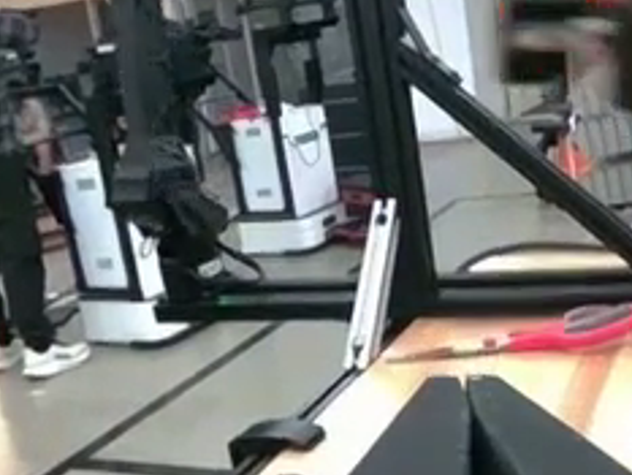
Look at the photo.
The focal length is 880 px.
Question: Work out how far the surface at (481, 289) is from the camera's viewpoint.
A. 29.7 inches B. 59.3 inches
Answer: A

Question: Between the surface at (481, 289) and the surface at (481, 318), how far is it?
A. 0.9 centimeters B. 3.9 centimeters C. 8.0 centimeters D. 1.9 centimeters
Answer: B

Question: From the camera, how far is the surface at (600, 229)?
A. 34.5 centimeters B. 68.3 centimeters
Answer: B

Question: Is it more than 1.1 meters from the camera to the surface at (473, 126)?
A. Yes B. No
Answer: B

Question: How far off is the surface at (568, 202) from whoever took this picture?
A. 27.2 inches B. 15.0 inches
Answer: A

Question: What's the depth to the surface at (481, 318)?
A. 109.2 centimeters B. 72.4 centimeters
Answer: B

